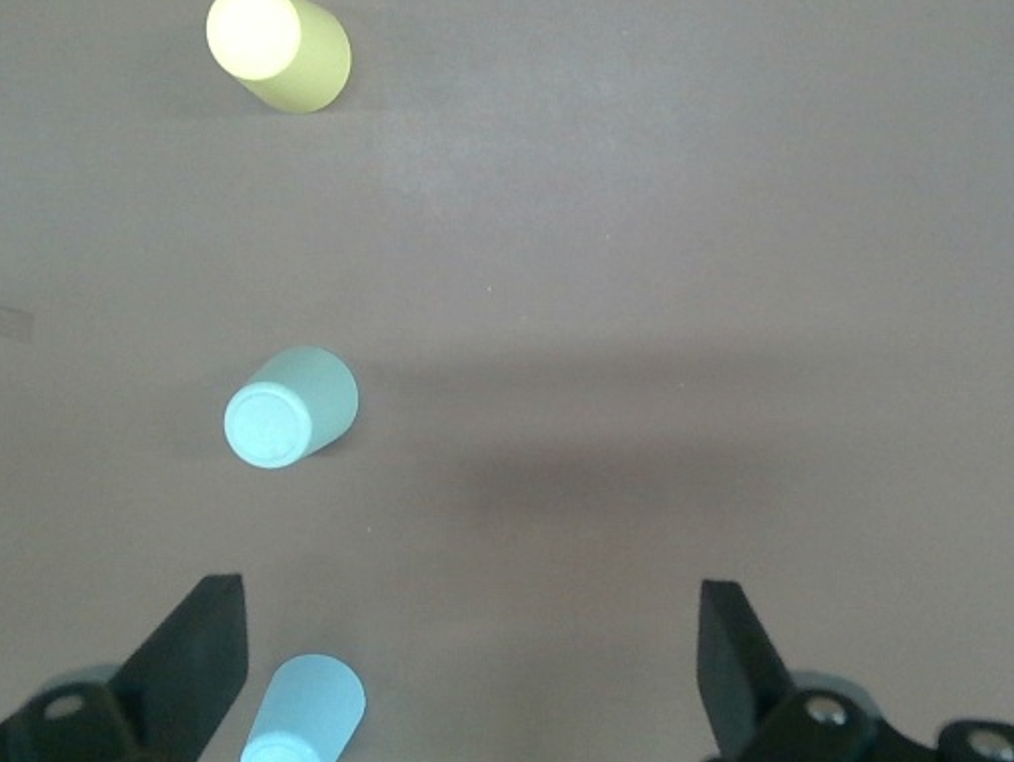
What would you say the width of the light blue cup at 299,402 is?
(a) 3.3 centimeters
(b) 6.5 centimeters
(c) 12.7 centimeters
(b) 6.5 centimeters

How much does the light blue cup at 299,402 measure along its longest side?
(a) 14.3 centimeters
(b) 9.6 centimeters
(c) 21.3 centimeters
(b) 9.6 centimeters

How far away does the light blue cup at 299,402 sit from the point where this was shot?
(a) 48.2 centimeters
(b) 82.4 centimeters
(c) 28.1 centimeters
(a) 48.2 centimeters

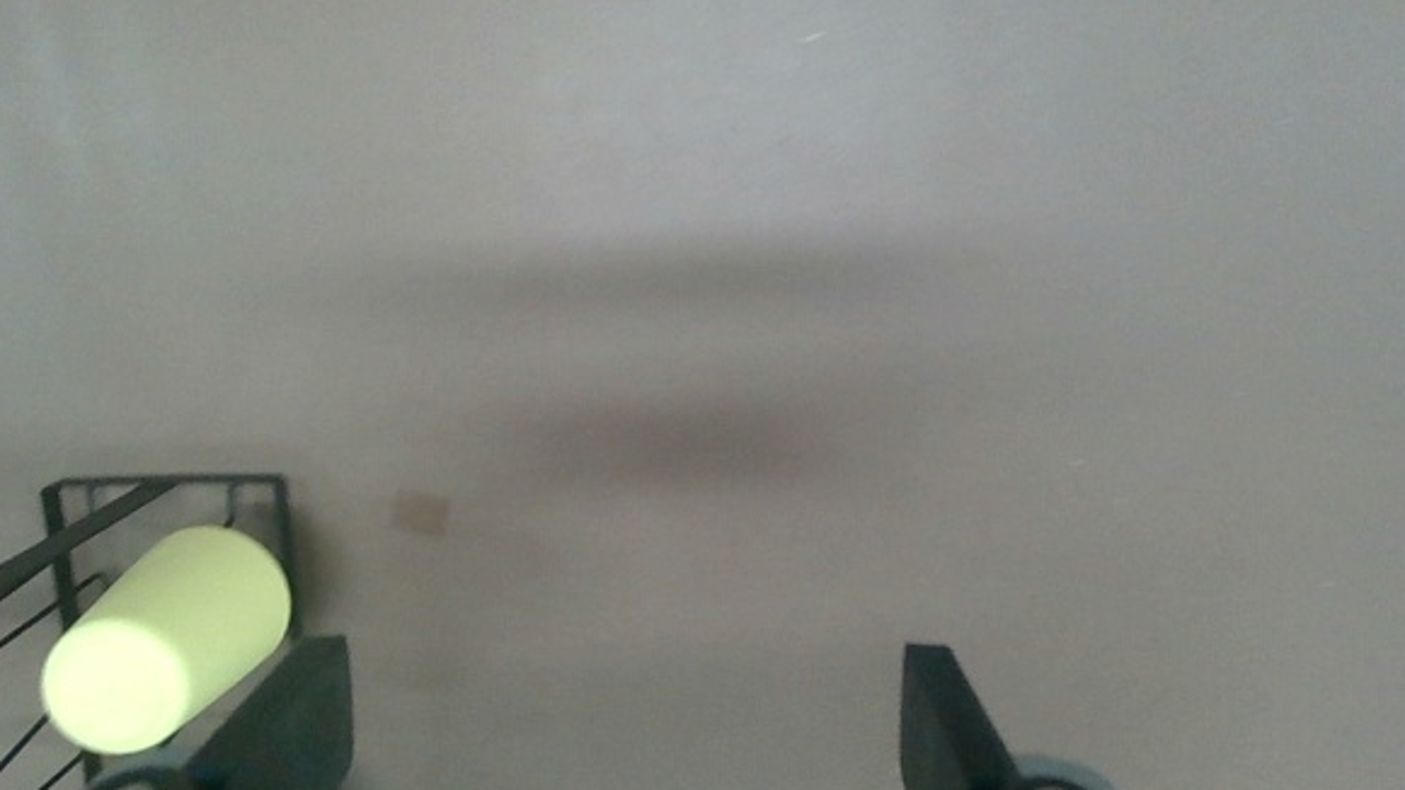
What would you say the width of the yellow cup at 197,609 is?
(a) 24.9 centimeters
(b) 6.2 centimeters
(c) 15.7 centimeters
(d) 9.9 centimeters
(b) 6.2 centimeters

How much does the yellow cup at 197,609 measure along its longest side?
(a) 10.8 centimeters
(b) 6.7 centimeters
(c) 4.2 centimeters
(d) 2.6 centimeters
(a) 10.8 centimeters

How far away does the yellow cup at 197,609 sit from the point where this was shot?
(a) 38.7 centimeters
(b) 19.9 centimeters
(c) 5.2 centimeters
(d) 10.2 centimeters
(a) 38.7 centimeters

